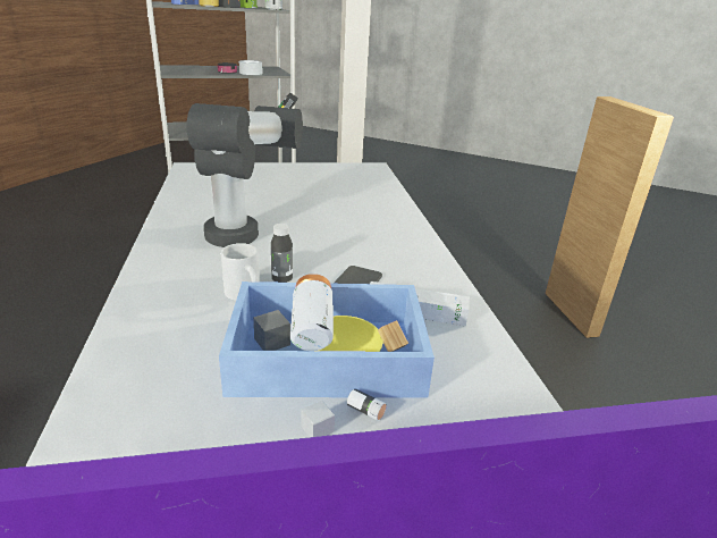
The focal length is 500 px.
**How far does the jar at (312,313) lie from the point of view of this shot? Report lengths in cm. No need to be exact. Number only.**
74

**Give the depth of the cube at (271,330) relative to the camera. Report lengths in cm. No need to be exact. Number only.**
80

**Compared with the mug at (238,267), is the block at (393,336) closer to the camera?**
yes

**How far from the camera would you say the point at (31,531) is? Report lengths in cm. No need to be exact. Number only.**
26

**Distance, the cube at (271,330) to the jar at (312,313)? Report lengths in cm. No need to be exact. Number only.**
10

